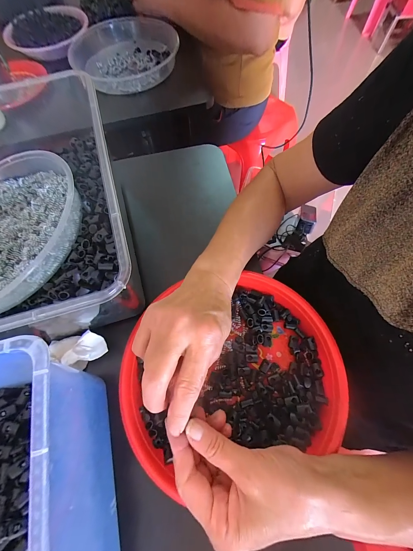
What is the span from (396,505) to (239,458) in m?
0.132

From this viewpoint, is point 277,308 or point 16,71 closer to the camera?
point 277,308

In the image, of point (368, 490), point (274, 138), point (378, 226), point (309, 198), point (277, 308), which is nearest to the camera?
point (368, 490)

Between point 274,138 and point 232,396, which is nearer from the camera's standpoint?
point 232,396

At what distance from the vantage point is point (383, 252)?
224mm

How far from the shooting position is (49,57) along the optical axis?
0.495 m

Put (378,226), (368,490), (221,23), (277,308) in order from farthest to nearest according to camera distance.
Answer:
(221,23)
(277,308)
(378,226)
(368,490)

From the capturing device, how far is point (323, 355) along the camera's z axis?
0.878ft

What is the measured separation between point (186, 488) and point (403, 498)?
176 mm

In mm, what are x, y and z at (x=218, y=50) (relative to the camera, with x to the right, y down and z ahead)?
(29, -535, 548)

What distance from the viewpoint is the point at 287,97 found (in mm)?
1819

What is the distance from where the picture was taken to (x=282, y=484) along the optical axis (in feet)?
0.528

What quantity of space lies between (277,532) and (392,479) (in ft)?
0.394

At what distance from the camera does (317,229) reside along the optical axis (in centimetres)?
78.2

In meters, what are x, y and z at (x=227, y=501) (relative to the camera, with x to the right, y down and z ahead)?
(0.015, 0.165, 0.169)

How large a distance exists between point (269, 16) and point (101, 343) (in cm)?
71.9

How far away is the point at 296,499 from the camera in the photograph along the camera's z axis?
0.157 metres

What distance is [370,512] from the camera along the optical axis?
0.170 m

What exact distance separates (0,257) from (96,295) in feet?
0.662

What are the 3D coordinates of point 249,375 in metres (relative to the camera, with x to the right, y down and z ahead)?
(0.050, 0.115, 0.266)

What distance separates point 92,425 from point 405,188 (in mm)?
352

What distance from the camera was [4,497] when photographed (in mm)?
183
